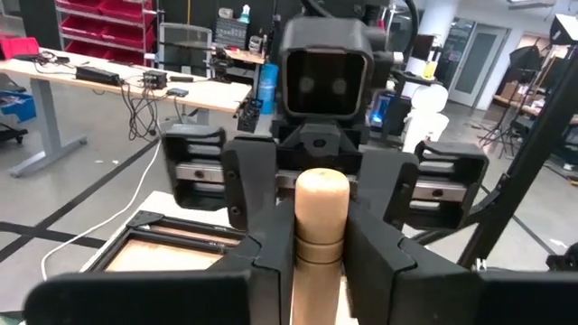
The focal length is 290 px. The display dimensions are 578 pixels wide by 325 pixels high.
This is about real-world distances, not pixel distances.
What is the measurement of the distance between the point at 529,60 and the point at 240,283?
604.2cm

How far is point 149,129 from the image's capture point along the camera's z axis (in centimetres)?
307.2

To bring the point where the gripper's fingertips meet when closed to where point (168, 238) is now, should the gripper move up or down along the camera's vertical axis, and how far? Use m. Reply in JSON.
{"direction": "down", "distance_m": 0.140}

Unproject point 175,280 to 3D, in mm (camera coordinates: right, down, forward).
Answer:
(-14, 14, 36)

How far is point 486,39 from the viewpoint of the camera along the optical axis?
506.3 cm

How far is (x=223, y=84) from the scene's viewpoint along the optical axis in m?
2.38

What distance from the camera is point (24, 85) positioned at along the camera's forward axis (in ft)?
9.78

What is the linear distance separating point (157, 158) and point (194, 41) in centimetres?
118.0

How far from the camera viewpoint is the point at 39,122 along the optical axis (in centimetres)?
228.1

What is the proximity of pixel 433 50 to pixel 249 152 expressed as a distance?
4003 mm

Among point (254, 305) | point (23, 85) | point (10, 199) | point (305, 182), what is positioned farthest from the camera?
point (23, 85)

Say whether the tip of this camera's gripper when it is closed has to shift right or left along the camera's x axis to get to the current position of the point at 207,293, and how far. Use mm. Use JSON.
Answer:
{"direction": "left", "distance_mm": 20}

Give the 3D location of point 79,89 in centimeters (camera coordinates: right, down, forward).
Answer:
(-280.0, -100.0, 383.2)

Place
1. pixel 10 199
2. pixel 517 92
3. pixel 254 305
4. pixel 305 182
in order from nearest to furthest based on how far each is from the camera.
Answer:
pixel 254 305 → pixel 305 182 → pixel 10 199 → pixel 517 92

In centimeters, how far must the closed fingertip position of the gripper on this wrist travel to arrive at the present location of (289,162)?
6.8

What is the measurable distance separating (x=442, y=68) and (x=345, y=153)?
605.2cm

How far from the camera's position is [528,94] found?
4.71 meters

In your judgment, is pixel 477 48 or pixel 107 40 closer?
pixel 107 40

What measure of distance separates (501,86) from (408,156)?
256.91 inches

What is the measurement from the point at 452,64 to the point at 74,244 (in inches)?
234.01

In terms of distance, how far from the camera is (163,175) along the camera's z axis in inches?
97.60

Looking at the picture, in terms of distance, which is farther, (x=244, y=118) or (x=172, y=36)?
(x=172, y=36)

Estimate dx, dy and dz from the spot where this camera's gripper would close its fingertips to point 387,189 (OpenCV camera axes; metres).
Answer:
(0.038, -0.007, 0.035)

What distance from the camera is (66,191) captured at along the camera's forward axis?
206.1 centimetres

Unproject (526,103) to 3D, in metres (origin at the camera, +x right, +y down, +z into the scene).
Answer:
(3.835, -1.012, 4.725)

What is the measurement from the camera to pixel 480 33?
5.06 m

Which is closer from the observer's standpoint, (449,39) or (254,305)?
(254,305)
